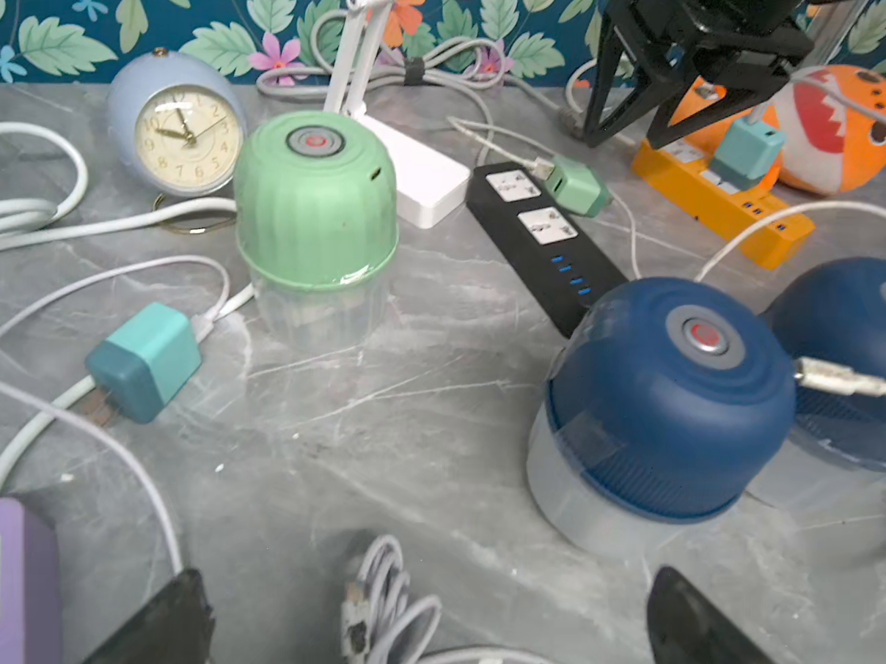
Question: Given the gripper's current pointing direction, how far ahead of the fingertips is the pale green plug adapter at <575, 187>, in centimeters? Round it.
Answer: 34 centimeters

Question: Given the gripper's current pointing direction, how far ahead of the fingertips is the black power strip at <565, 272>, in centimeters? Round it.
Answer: 25 centimeters

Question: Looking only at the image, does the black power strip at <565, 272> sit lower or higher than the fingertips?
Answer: higher

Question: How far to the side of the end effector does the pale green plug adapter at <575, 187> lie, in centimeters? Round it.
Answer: right 11 centimeters

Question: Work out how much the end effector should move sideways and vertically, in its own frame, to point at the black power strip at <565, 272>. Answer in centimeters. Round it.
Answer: right 9 centimeters, down 4 centimeters

